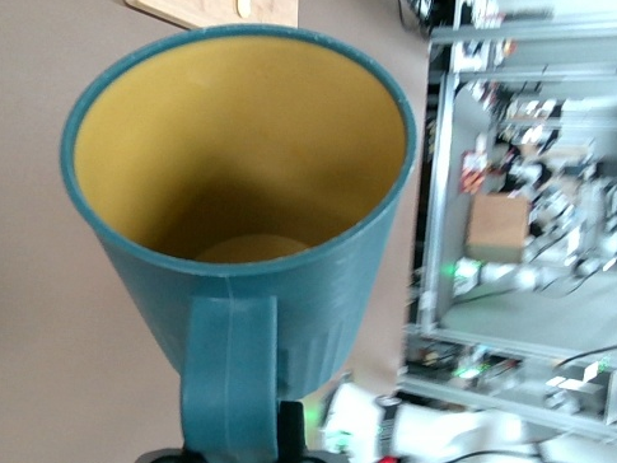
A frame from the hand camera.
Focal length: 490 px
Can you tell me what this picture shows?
A blue-green mug with a yellow inside is seen up close over a tan surface, with a cluttered workspace of metal frames and white robotic-looking equipment in the background.
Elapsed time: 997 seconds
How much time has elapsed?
997 seconds have elapsed.
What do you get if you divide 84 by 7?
12
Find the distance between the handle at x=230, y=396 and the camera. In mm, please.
The camera is 89 millimeters from the handle at x=230, y=396.
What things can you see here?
Mug, wooden board, cardboard box, metal frame, cables, white equipment
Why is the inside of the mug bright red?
The inside of the mug is actually yellow, not red.
